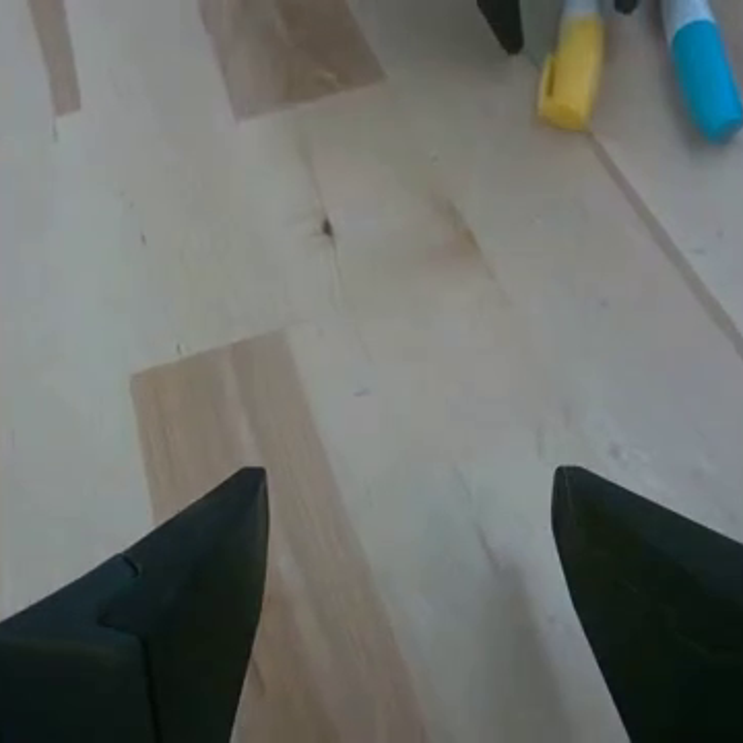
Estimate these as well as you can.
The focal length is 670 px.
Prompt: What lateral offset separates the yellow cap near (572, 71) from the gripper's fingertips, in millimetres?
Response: 50 millimetres to the right

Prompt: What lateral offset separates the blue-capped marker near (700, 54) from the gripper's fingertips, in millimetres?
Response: 84 millimetres to the right

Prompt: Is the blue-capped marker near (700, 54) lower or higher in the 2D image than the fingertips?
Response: higher

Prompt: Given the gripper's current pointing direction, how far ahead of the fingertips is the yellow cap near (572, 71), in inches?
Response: 4.1 inches

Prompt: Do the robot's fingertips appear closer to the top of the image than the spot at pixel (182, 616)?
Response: yes

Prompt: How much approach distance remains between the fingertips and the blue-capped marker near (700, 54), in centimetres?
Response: 10.1 centimetres

